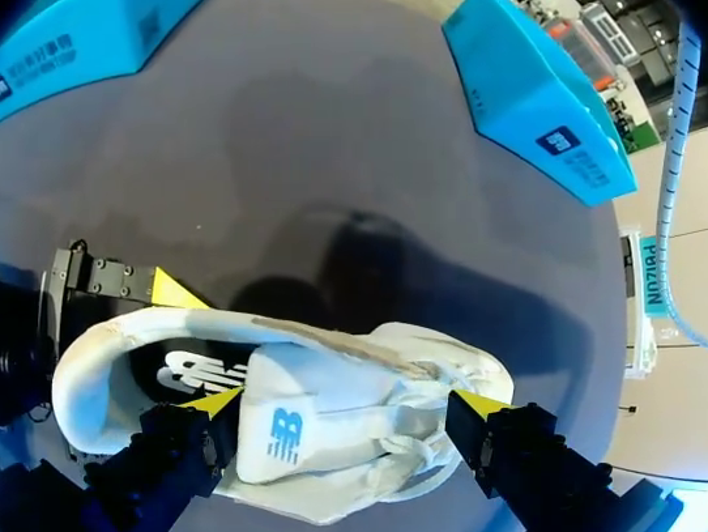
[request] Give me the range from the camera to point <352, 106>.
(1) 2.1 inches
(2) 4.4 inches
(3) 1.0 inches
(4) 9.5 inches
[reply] 4
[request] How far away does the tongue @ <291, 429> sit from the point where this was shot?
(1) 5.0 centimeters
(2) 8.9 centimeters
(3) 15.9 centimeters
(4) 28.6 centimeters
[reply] 2
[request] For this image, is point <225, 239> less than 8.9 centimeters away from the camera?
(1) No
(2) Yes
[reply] 1
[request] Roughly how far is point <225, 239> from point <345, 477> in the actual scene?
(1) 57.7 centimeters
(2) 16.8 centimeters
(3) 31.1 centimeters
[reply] 2
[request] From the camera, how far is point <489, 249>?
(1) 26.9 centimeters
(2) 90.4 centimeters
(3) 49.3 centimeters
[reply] 1
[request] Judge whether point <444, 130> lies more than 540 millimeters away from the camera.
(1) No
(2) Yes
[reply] 1
